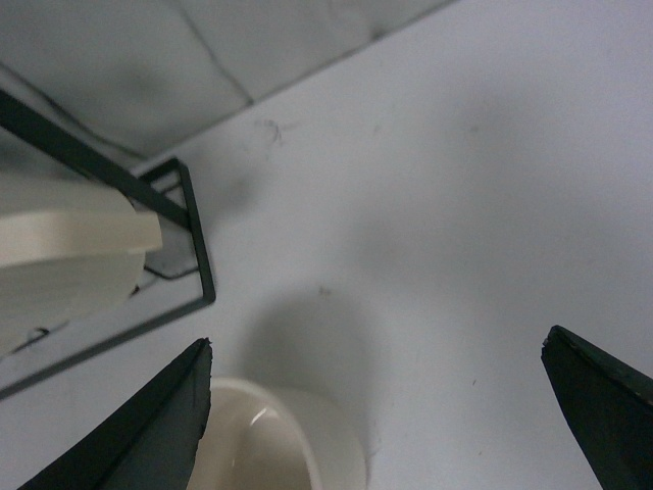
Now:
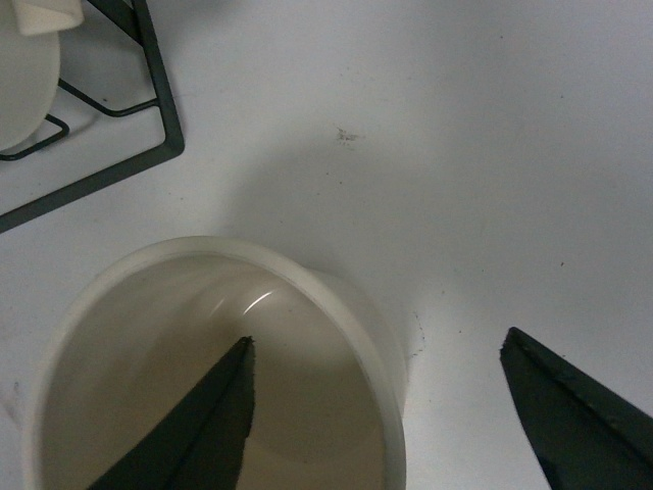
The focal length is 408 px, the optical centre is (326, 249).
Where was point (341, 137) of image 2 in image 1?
[321, 292]
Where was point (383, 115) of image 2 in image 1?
[348, 277]
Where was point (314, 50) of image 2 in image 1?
[303, 233]
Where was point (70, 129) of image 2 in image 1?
[139, 288]
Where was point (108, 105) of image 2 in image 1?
[165, 272]
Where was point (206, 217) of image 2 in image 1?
[228, 349]
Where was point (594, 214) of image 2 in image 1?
[493, 345]
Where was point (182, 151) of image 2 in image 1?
[213, 301]
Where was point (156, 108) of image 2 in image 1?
[197, 272]
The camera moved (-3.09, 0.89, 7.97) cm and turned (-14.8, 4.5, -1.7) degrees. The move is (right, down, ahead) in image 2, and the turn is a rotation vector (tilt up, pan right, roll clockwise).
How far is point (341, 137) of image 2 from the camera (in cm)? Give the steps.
Match in image 1: (321, 292)
Lens distortion: small
With the camera's turn undone = (321, 292) rotated by (14.8, -4.5, 1.7) degrees = (289, 185)
Shift in x = 289 - 341 = -52 px
Pixels from centre = 289 - 326 = -37 px
Depth = (focal length * move right - pixels from centre * move ahead) / shift = (408 * (-3.09) - (-37) * 7.97) / (-52) = (-1260.72 - (-294.89)) / (-52) = -965.83 / (-52) = 18.6 cm
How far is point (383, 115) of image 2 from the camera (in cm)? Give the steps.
Match in image 1: (348, 277)
Lens distortion: small
With the camera's turn undone = (348, 277) rotated by (14.8, -4.5, 1.7) degrees = (317, 171)
Shift in x = 317 - 383 = -66 px
Pixels from centre = 317 - 326 = -9 px
Depth = (focal length * move right - pixels from centre * move ahead) / shift = (408 * (-3.09) - (-9) * 7.97) / (-66) = (-1260.72 - (-71.73)) / (-66) = -1188.99 / (-66) = 18.0 cm
